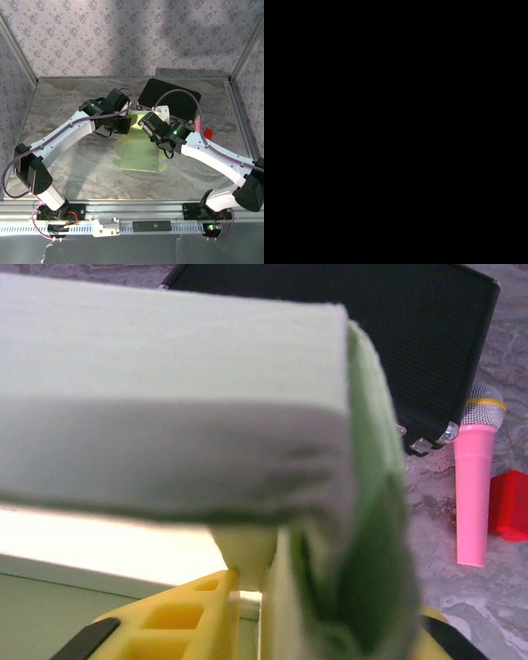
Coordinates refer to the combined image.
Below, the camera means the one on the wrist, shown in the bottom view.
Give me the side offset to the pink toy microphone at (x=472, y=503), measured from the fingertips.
right: 19.2 cm
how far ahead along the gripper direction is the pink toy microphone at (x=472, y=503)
18.1 cm
